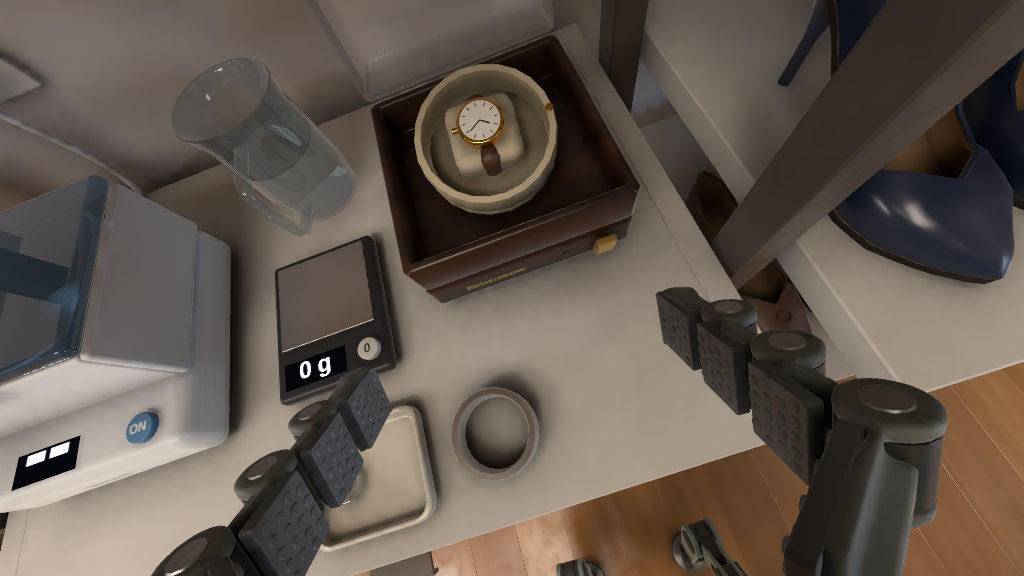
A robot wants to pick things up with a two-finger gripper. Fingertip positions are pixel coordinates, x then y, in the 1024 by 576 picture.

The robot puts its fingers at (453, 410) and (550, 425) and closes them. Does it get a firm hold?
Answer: Yes

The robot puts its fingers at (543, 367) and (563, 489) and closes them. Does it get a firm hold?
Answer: No

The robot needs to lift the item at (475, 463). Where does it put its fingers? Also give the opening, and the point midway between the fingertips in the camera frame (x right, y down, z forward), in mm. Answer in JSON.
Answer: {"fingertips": [[493, 375], [505, 495]], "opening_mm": 83, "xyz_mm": [-10, 106, 264]}

